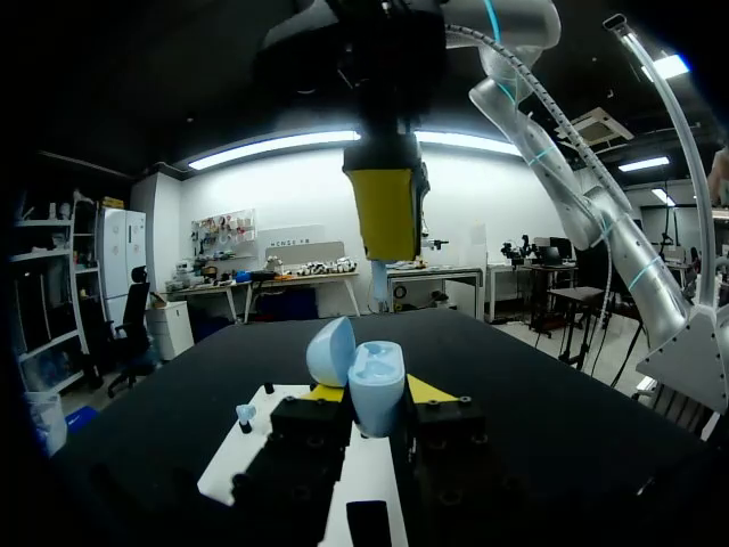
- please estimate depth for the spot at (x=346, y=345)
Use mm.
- 109 millimetres
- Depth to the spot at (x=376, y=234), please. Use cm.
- 9.1 centimetres
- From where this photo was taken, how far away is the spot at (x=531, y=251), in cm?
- 264.4 centimetres
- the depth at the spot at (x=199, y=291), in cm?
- 227.6 centimetres
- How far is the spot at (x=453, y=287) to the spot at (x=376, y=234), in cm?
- 317.8 centimetres
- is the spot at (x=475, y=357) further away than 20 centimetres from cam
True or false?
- true
